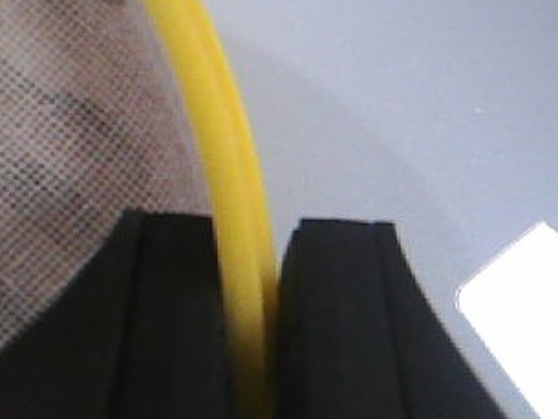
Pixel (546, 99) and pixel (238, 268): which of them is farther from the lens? Pixel (546, 99).
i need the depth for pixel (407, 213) Around 9.7in.
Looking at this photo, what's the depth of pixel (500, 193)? Around 9.8in.
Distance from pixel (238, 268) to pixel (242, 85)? Around 5.6in.
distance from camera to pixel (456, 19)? Around 9.8in.
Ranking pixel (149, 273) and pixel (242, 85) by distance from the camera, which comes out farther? Pixel (242, 85).
